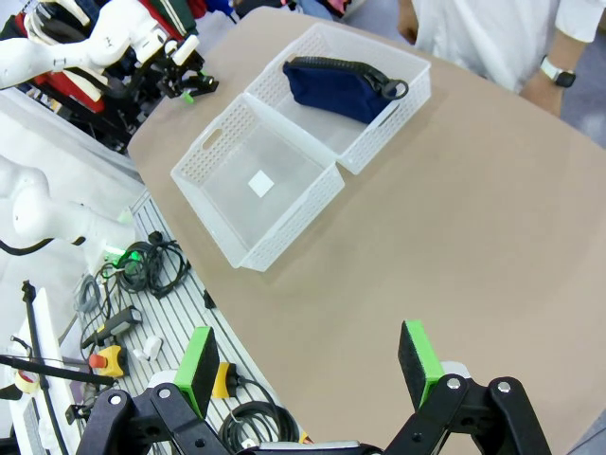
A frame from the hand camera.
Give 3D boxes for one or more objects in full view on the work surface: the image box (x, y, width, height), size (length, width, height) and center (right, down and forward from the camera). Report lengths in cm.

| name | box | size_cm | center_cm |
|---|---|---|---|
| white plastic basket | [171, 95, 174, 176] | [31.1, 22.5, 7.4] | [-9.5, -9.4, 59.4] |

